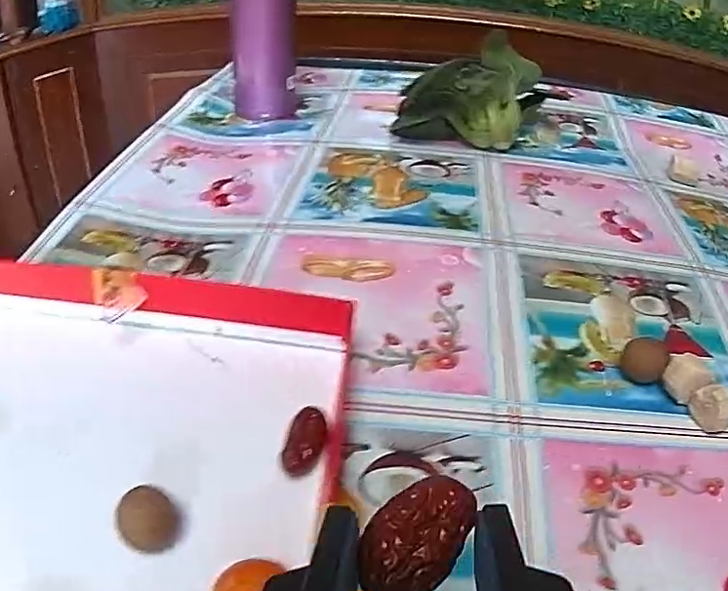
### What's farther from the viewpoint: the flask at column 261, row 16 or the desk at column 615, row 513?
The flask sits farther back.

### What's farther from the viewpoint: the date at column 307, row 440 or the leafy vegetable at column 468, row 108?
The leafy vegetable sits farther back.

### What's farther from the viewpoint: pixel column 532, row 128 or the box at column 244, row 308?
Pixel column 532, row 128 sits farther back.

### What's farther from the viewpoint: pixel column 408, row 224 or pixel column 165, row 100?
Pixel column 165, row 100 sits farther back.

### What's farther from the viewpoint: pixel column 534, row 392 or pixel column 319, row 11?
Pixel column 319, row 11 sits farther back.

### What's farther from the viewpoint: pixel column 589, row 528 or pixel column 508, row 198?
Pixel column 508, row 198 sits farther back.

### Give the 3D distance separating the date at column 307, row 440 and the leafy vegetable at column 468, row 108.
It's about 0.357 meters.

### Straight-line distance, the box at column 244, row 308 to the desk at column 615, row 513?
Around 0.189 meters.

